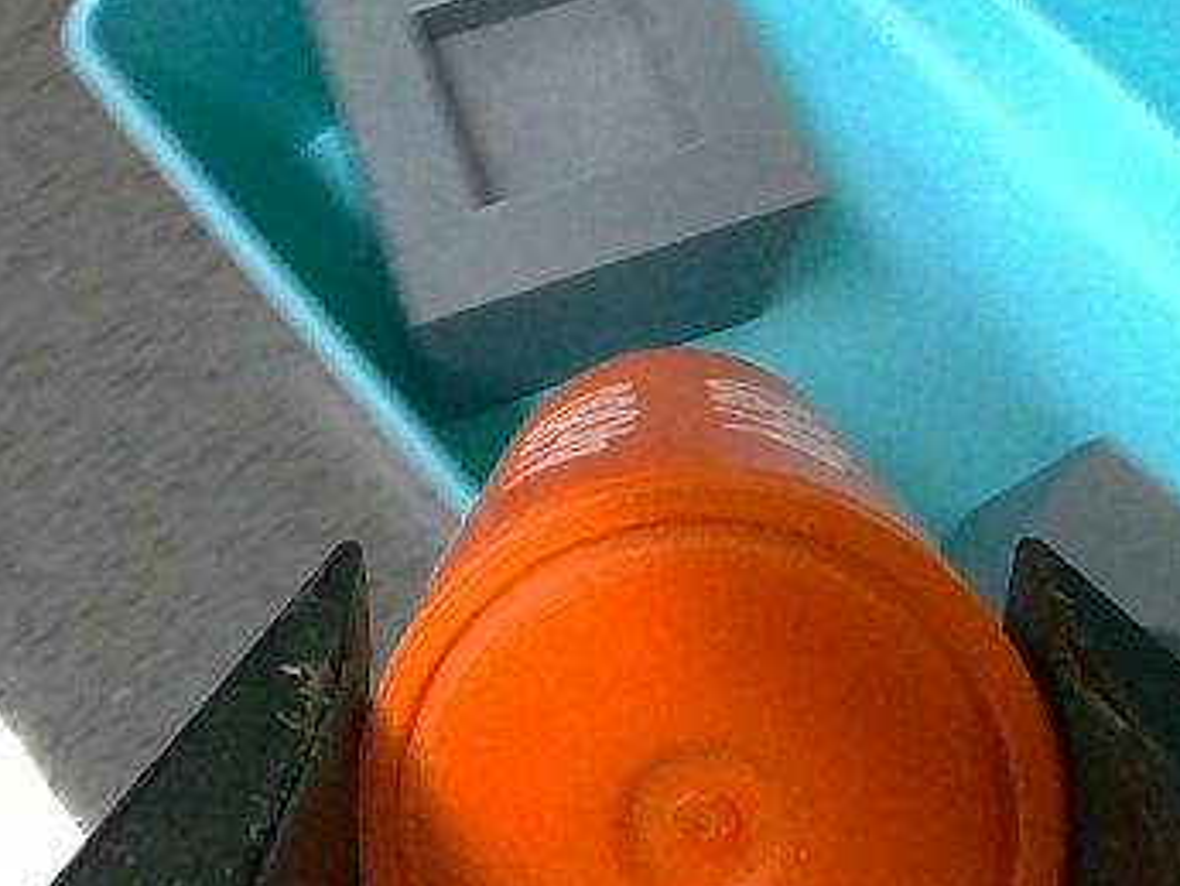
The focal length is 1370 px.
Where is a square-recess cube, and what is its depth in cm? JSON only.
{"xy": [576, 145], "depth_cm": 30.0}
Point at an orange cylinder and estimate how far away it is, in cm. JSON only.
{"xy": [713, 788], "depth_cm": 8.2}
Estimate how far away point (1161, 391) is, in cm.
35.4
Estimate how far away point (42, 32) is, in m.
0.387
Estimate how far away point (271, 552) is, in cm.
33.6
